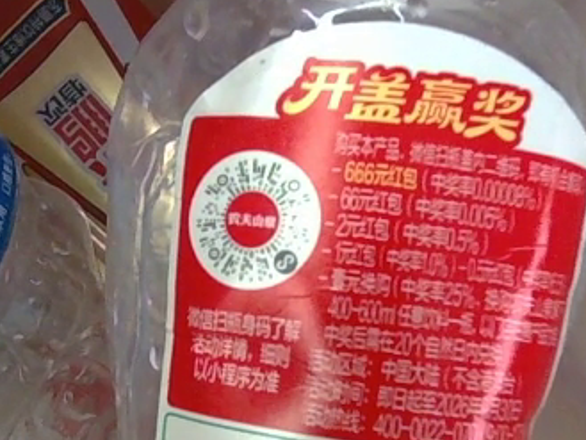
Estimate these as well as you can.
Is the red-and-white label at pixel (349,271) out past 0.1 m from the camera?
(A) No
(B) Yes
A
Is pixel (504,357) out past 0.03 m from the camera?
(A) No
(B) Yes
B
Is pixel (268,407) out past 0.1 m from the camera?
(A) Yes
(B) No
B
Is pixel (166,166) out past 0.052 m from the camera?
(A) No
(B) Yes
B
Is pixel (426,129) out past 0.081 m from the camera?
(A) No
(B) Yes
A
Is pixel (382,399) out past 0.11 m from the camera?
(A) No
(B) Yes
A
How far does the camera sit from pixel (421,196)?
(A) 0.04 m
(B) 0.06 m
B
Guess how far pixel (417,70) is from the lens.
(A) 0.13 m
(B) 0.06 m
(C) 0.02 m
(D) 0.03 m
B
